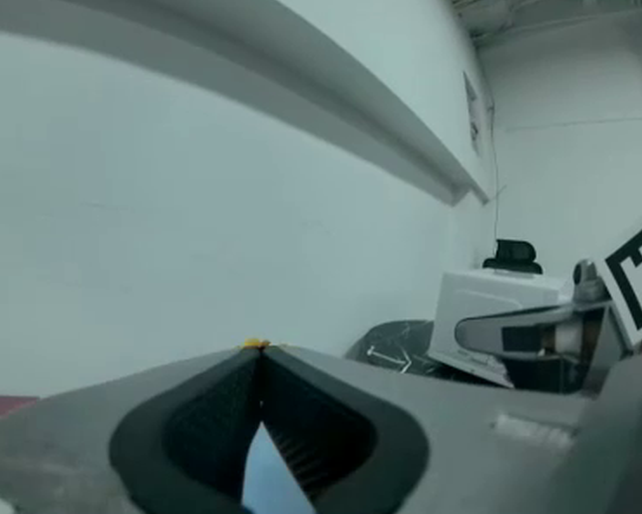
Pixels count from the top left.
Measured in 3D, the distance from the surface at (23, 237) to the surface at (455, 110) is 171.5 cm.
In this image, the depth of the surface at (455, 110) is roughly 123.9 cm.
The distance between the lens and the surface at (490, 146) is 211.7 cm.
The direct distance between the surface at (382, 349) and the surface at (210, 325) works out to 50.9 cm.
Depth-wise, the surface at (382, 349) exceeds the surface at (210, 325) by 27.3 cm.
